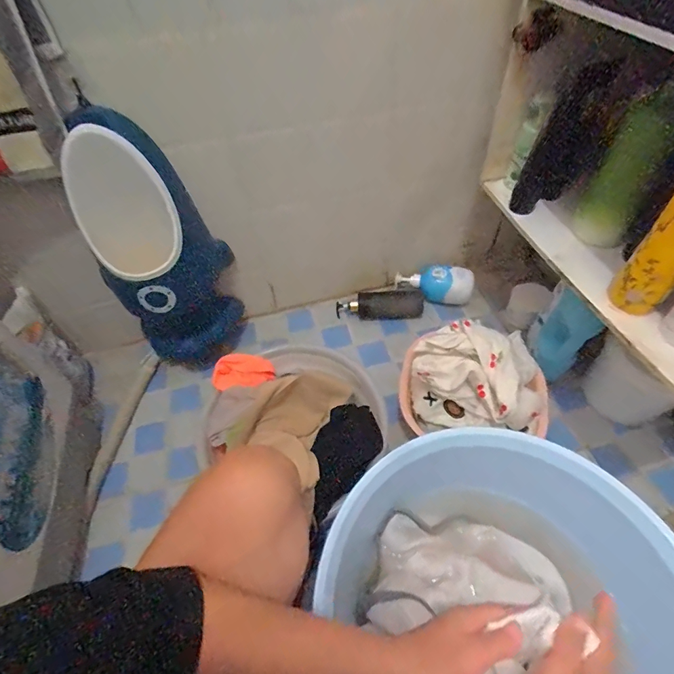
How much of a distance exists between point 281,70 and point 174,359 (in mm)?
669

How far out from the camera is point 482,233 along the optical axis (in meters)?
1.028

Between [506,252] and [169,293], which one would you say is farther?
[506,252]

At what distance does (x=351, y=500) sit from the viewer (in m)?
0.451

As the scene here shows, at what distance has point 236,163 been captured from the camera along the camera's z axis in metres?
0.697

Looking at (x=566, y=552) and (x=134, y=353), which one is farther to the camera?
(x=134, y=353)

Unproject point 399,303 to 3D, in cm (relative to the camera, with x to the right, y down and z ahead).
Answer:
(16.7, -9.0, 103.3)

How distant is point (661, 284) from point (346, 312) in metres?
0.646

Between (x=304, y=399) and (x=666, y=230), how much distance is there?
1.886 ft

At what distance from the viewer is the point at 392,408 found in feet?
2.735

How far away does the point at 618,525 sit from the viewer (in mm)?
490

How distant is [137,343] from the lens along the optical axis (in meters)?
0.926

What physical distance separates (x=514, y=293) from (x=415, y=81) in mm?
563

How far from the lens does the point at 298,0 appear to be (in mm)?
560

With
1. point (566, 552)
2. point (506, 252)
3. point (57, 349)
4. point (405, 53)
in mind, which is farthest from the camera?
point (506, 252)

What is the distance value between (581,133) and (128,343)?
1010mm

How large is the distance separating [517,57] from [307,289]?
631mm

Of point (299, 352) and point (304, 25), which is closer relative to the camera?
point (304, 25)

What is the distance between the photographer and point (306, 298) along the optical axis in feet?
3.376

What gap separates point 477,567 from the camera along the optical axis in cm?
49.0

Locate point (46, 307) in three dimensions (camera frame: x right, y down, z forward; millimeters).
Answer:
(-606, -62, 802)

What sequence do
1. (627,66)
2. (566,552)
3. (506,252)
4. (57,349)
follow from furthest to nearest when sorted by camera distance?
1. (506,252)
2. (57,349)
3. (627,66)
4. (566,552)

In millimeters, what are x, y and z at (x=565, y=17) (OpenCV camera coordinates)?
(332, -465, 560)
